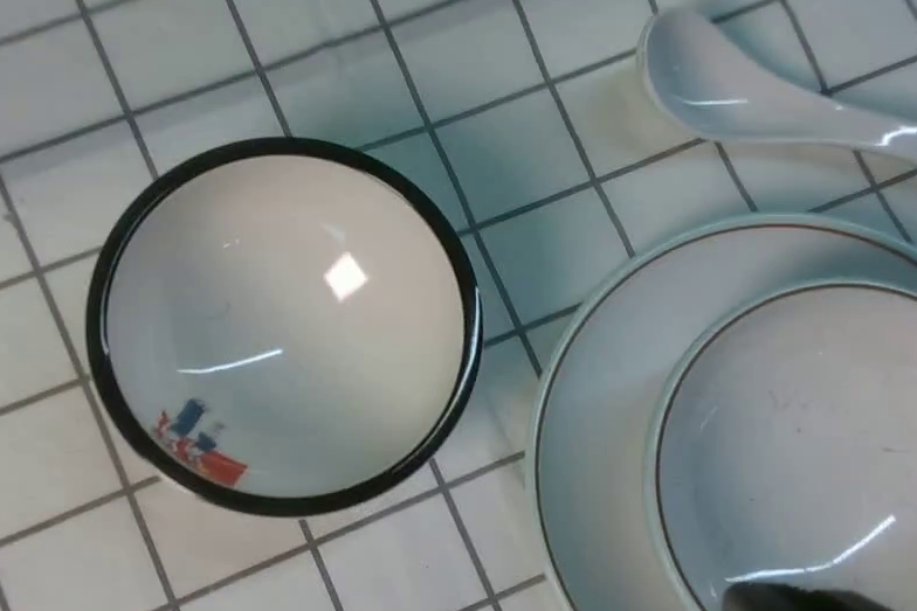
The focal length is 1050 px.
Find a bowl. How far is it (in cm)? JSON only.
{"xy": [284, 326], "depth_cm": 33.1}
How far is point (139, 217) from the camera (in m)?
0.299
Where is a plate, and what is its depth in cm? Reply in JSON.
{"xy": [721, 268], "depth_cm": 35.4}
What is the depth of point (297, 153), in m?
0.306
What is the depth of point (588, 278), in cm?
36.5
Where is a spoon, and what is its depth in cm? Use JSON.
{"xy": [715, 92], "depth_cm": 37.8}
